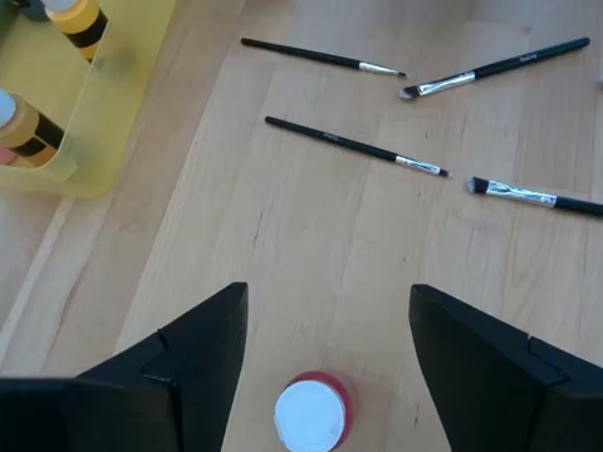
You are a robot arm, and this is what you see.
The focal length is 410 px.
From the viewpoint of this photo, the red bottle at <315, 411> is 6 in away.
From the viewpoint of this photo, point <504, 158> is 11 in away.
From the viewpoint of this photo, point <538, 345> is 3 in away.
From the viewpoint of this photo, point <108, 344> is 11 in away.
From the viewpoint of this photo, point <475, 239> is 10 in away.
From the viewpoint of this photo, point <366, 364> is 10 in away.
